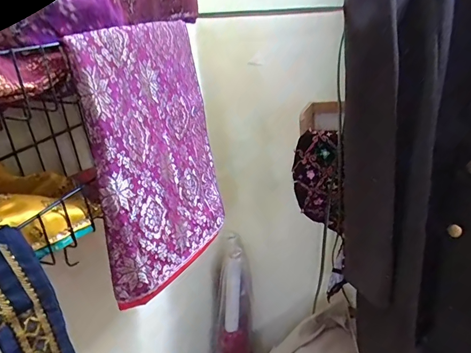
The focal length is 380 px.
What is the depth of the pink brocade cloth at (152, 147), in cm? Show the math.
Edges: (108, 27), (160, 292)
Physical size ~ 32.2 cm
Size in the image = sqrt((160 - 108)**2 + (292 - 27)**2) = 270 px
Depth = focal length * physical size / size in the image = 380 * 32.2 / 270 = 45.3 cm
